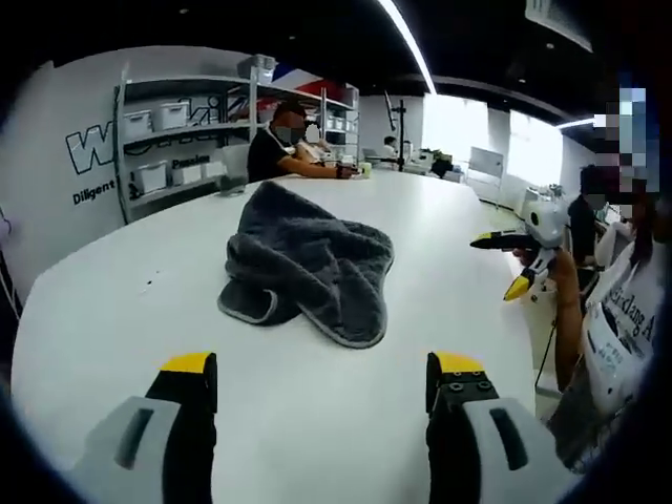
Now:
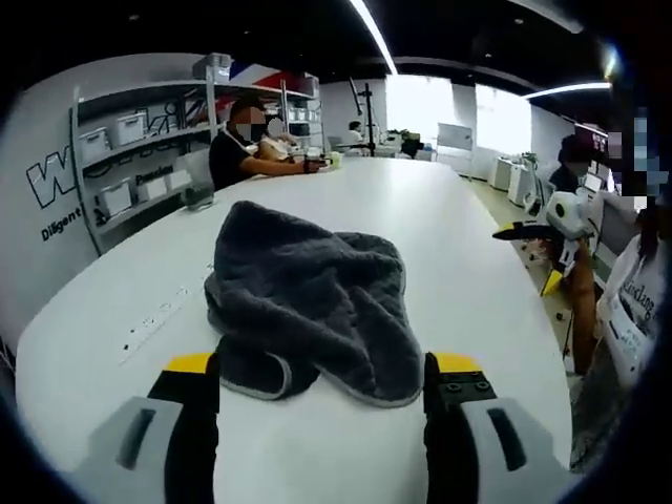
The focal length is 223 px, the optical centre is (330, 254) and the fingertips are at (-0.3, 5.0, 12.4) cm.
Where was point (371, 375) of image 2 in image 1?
[337, 314]
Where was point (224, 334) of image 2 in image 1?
[234, 275]
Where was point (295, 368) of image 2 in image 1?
[282, 302]
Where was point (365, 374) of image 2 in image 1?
[333, 312]
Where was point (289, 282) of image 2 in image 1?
[292, 245]
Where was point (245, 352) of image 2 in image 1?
[246, 286]
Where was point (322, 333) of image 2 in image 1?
[307, 275]
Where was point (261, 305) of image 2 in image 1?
[267, 250]
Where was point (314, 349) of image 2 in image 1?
[299, 287]
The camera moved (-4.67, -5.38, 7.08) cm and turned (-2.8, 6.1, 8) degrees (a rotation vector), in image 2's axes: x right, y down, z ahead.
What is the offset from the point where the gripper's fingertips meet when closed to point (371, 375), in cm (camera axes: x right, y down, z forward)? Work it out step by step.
Same point in image 1: (337, 314)
Lens distortion: too large to triangulate
Estimated depth: about 17.8 cm
Right of the camera: about 3.7 cm
Down from the camera: about 11.0 cm
Offset = (right, down, depth) - fingertips = (3.7, 11.0, 17.8) - (-0.3, 5.0, 12.4) = (4.0, 6.0, 5.4) cm
Would closing now pinch that exact spot? no
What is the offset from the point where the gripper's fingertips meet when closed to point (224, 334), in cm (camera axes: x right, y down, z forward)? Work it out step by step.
Same point in image 1: (234, 275)
Lens distortion: too large to triangulate
Estimated depth: about 22.7 cm
Right of the camera: about -12.4 cm
Down from the camera: about 9.4 cm
Offset = (right, down, depth) - fingertips = (-12.4, 9.4, 22.7) - (-0.3, 5.0, 12.4) = (-12.1, 4.4, 10.3) cm
Would closing now pinch that exact spot? no
